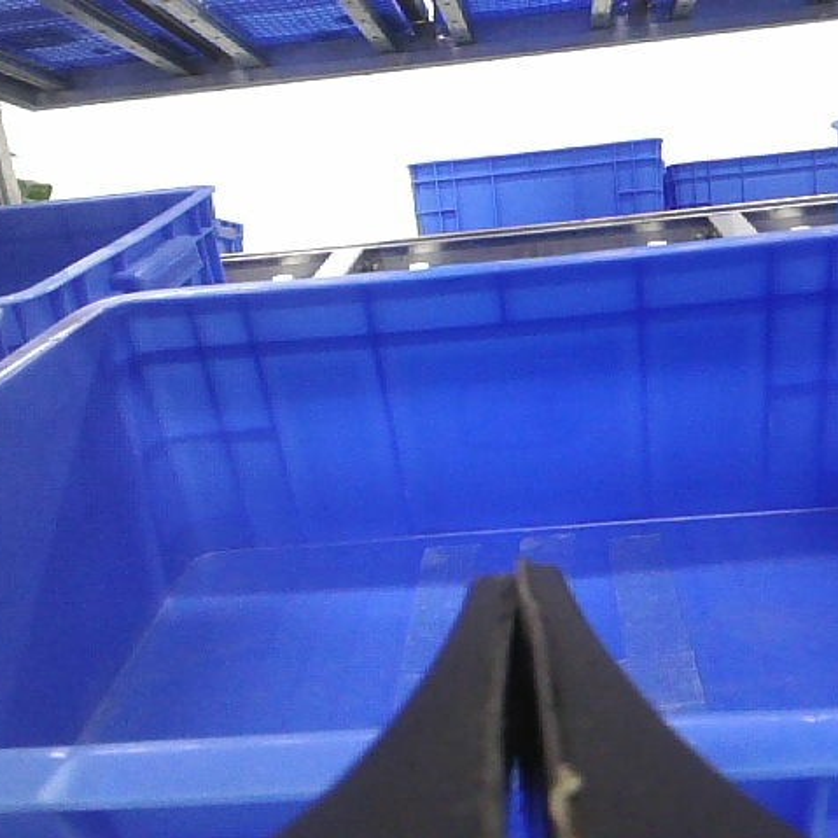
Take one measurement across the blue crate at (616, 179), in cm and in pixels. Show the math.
True size ≈ 42.8 cm
Edges: (415, 200), (662, 174)
Apparent size = √((662 - 415)² + (200 - 174)²) = 248 px
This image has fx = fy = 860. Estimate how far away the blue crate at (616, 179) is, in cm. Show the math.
Depth = focal length × true size / apparent size = 860 × 42.8 / 248 = 148.4 cm
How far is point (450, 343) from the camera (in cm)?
44.9
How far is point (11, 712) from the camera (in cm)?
34.3
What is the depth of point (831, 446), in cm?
46.8
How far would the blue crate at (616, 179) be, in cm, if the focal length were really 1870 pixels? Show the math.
Depth = focal length × true size / apparent size = 1870 × 42.8 / 248 = 322.7 cm
